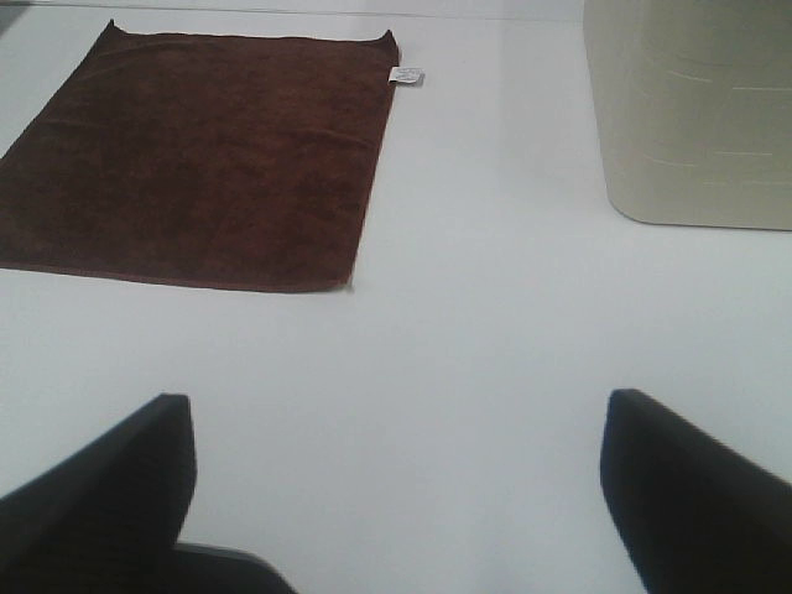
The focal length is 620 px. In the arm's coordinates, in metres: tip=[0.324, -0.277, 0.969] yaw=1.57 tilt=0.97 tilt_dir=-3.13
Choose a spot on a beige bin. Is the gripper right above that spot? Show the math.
Beige bin: at (693, 111)
Going straight down, the gripper lands: below the picture
Offset right in the picture ~ 0.186 m
Offset up in the picture ~ 0.259 m
Picture right, in the arm's axes = (cos(yaw), sin(yaw)) = (cos(1.57), sin(1.57)) = (0.001, 1.000)
Picture up, in the arm's axes = (-sin(yaw), cos(yaw)) = (-1.000, 0.001)
Move = offset right * picture right + offset up * picture up = 0.186 * (0.001, 1.000) + 0.259 * (-1.000, 0.001) = (-0.259, 0.186) m
Target = tip + move = (0.324, -0.277) + (-0.259, 0.186) = (0.065, -0.091) m
Distance to move = sqrt((-0.259)**2 + 0.186**2) = 0.319 m
Lined up (within 0.02 m)? 0.319 >= 0.02, so no
